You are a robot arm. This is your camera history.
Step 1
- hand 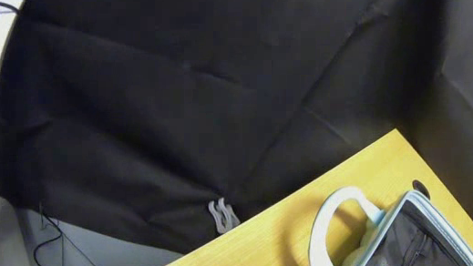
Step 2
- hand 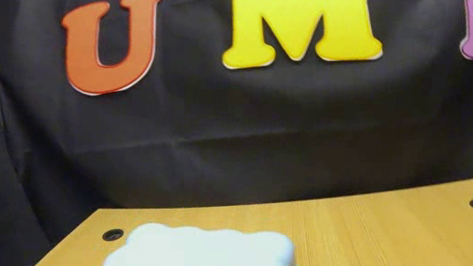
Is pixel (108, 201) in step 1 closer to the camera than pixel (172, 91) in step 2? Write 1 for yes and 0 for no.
0
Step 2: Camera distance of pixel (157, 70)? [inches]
~25.5 in.
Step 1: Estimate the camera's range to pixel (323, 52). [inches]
~24.0 in.
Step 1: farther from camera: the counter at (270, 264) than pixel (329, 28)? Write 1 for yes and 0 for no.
0
